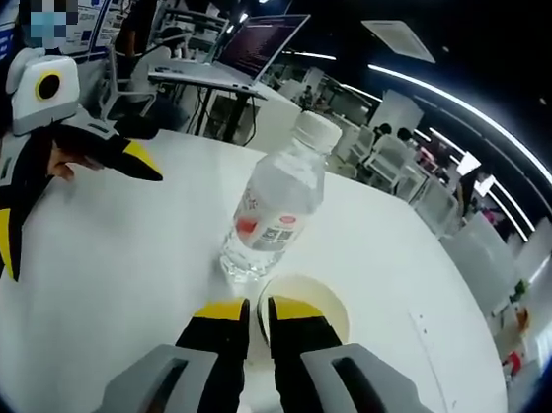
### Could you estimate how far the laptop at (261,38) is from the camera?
It's about 17.1 inches away.

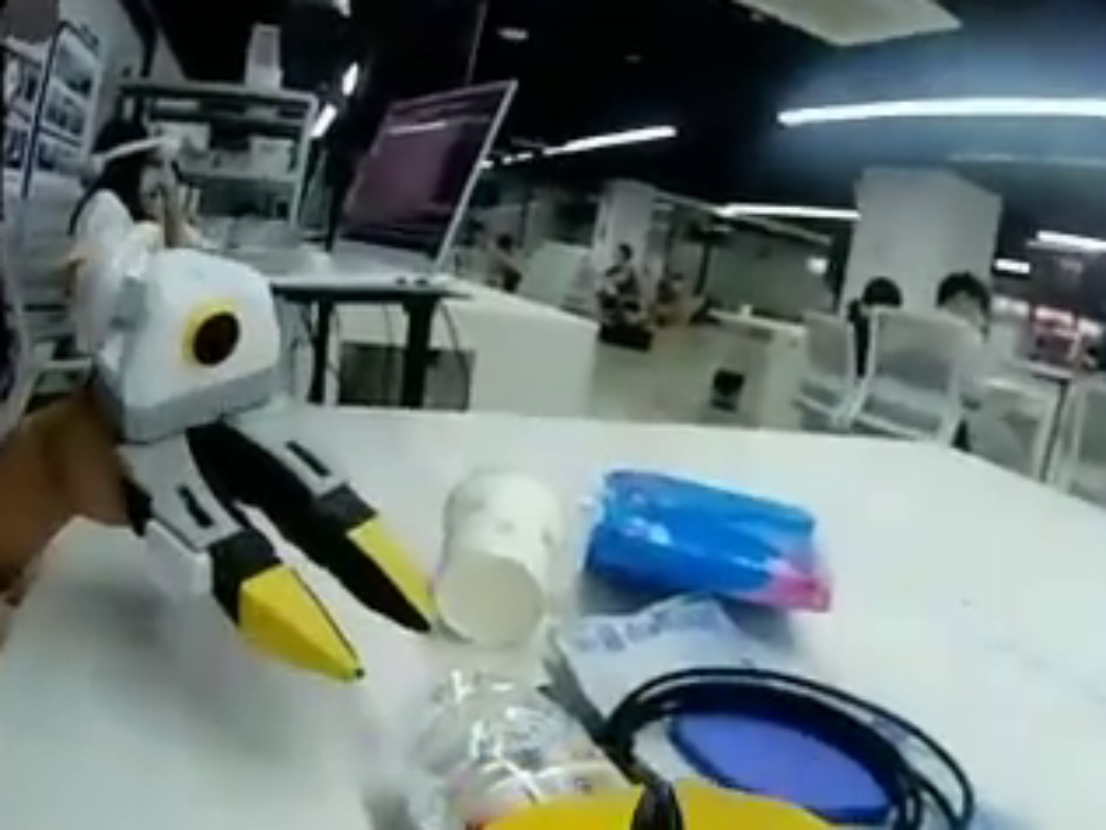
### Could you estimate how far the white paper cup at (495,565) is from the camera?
It's about 13.3 inches away.

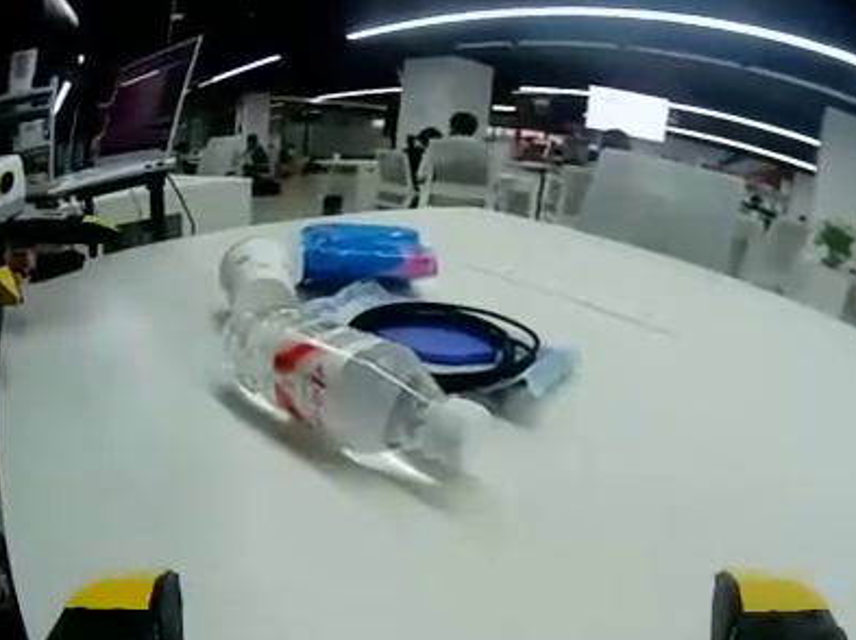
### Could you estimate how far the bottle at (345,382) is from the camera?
It's about 8.7 inches away.

